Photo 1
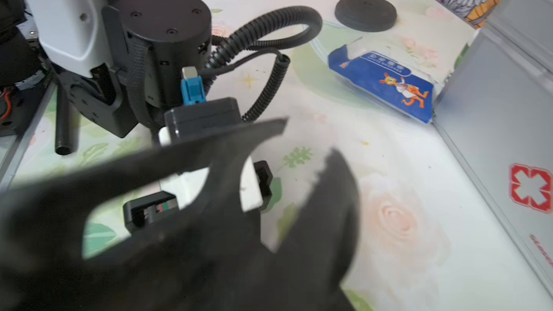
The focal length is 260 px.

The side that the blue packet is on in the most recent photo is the right.
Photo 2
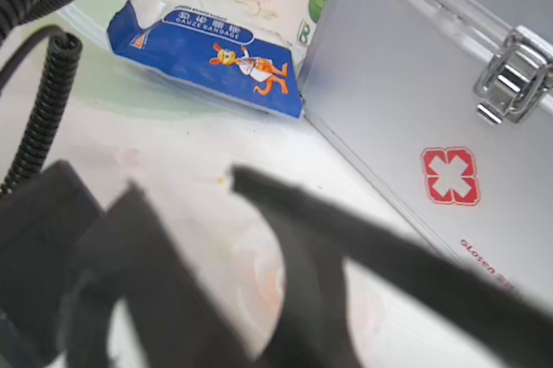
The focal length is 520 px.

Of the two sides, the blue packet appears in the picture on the left.
